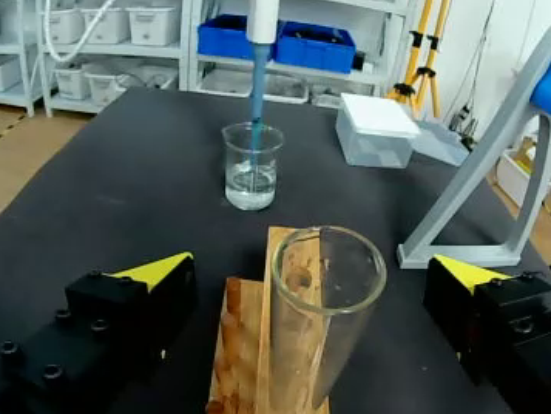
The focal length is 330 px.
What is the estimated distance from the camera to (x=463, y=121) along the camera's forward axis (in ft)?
7.249

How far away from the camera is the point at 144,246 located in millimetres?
316

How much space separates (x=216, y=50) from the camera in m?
1.569

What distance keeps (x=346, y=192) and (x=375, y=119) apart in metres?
0.128

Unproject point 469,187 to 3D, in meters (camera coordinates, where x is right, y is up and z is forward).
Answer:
(0.172, 0.011, 0.254)

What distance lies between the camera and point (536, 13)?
162.0cm

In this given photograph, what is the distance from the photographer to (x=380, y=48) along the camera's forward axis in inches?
77.20

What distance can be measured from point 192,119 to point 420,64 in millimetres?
1970

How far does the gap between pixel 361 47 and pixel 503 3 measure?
123.1 centimetres

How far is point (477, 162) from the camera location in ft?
0.791

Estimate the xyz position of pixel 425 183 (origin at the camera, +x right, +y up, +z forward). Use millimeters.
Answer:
(222, 30, 450)

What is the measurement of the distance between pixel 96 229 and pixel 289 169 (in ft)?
0.871

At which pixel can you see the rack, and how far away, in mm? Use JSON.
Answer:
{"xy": [238, 403], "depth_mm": 180}

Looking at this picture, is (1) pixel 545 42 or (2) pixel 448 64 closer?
(1) pixel 545 42

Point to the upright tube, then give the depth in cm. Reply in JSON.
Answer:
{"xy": [315, 325], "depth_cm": 7.1}

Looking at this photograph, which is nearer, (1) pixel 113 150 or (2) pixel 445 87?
(1) pixel 113 150

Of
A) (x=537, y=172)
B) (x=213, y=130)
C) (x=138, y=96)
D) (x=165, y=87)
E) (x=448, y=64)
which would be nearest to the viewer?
(x=537, y=172)

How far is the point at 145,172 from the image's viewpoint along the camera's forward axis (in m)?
0.408

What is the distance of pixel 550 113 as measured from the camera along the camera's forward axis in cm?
17.4
